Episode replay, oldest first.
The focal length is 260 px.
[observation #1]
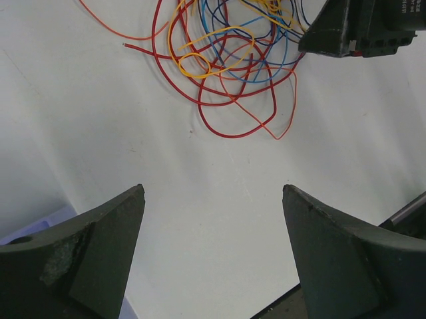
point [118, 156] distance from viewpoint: 286mm.
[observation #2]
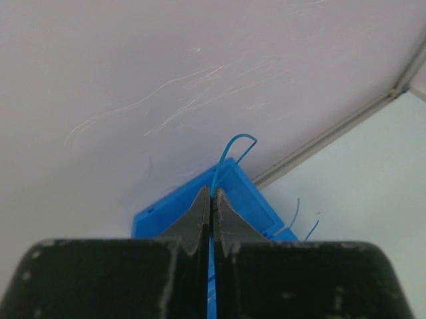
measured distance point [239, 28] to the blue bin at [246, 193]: 258mm.
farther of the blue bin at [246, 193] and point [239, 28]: The blue bin at [246, 193].
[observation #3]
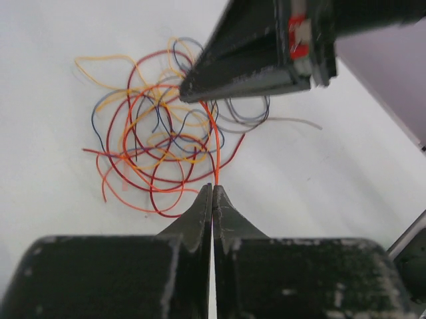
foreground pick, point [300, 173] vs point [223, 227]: Point [223, 227].
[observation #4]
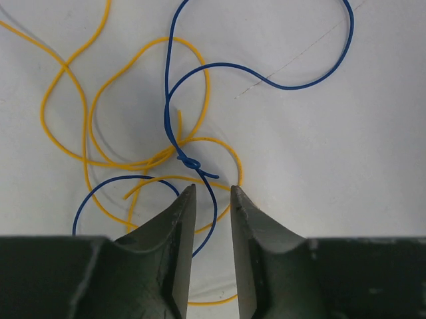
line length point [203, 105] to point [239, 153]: 36mm.
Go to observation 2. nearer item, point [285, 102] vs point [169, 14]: Point [169, 14].
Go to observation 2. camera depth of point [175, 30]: 244mm.
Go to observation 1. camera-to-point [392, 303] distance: 63mm.
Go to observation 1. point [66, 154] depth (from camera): 271mm.
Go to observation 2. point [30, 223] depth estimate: 329mm.
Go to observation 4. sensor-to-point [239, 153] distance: 159mm.
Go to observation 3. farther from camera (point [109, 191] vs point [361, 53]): Point [361, 53].
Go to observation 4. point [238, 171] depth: 161mm.
